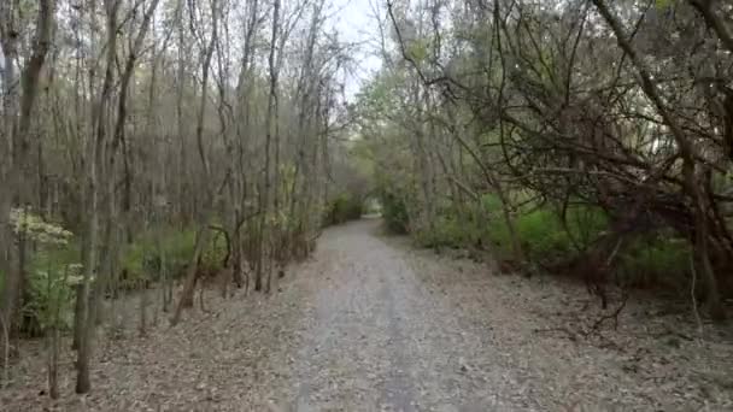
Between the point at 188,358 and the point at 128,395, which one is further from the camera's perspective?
the point at 188,358

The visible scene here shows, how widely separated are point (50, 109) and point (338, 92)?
7.92m

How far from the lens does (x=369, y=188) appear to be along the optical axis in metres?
35.1

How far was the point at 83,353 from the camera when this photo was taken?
4.84 meters

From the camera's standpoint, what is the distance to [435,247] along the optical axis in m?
17.6

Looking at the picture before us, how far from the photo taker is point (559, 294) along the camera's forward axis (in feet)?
29.3

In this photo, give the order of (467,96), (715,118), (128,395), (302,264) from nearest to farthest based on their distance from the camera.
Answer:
(128,395)
(715,118)
(467,96)
(302,264)

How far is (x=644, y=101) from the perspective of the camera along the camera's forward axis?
685cm

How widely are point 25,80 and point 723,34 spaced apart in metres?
5.11

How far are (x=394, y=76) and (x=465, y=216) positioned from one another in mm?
5055

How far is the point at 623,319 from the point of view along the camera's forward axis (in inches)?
272

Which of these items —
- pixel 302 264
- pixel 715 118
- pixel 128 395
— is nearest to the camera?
pixel 128 395

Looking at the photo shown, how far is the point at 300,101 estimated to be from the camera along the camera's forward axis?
13.8 metres

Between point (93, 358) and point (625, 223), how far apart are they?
6.75 metres

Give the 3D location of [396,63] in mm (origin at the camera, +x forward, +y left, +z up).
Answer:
(15820, -916, 4430)

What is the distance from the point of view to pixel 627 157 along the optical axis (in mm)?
6379

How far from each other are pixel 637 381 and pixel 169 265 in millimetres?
8159

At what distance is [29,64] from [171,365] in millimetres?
3607

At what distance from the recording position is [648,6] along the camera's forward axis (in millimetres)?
5473

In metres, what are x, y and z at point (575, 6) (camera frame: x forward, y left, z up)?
(6.77, -2.77, 2.65)

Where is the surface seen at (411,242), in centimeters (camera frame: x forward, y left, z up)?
(2147, -190, -155)

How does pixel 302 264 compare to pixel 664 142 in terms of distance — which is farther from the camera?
pixel 302 264
